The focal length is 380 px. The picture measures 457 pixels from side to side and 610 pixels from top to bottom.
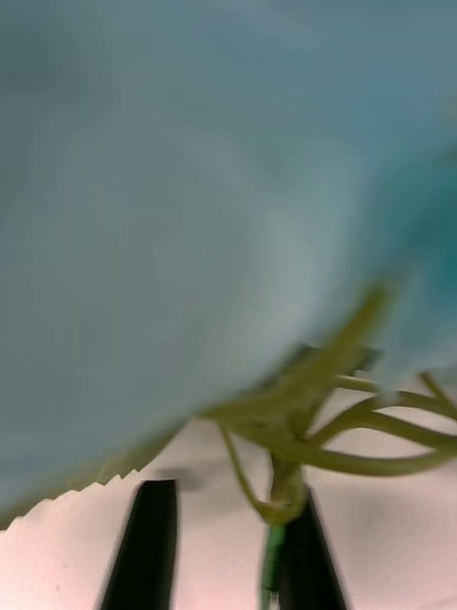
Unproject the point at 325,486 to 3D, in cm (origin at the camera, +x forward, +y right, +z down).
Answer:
(11.0, 2.9, 5.4)

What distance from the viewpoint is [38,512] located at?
0.111 m

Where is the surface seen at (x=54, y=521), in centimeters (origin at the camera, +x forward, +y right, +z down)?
(11.4, -5.3, 6.7)

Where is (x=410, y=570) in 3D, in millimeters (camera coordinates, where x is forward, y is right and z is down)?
(134, 67, 96)

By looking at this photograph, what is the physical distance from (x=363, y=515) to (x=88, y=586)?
9.5 centimetres

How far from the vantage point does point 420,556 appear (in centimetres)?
13.2

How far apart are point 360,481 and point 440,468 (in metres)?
0.025

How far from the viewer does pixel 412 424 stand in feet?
0.331

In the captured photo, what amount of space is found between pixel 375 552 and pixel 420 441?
0.055 m

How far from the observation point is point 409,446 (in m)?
0.104

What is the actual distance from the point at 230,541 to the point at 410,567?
6.8cm

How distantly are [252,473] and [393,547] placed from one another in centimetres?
7.0

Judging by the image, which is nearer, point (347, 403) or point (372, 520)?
point (347, 403)

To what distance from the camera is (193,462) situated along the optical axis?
0.100 metres

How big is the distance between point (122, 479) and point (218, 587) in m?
0.064

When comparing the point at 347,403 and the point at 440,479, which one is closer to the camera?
the point at 347,403

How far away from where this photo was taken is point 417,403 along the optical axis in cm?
9.9

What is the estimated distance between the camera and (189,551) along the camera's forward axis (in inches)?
4.80

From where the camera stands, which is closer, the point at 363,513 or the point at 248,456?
the point at 248,456

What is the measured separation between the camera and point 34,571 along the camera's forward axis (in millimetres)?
120

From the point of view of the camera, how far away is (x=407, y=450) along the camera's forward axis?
0.105 meters
